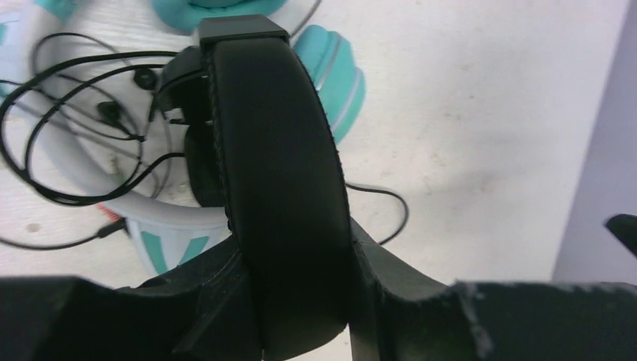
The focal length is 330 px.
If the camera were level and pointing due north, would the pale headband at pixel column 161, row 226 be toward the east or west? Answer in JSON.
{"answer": "west"}

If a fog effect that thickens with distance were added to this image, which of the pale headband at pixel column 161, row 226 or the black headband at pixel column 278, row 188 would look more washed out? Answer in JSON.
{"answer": "the pale headband"}

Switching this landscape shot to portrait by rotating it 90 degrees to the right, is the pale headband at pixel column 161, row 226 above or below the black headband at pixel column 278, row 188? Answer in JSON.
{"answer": "above"}

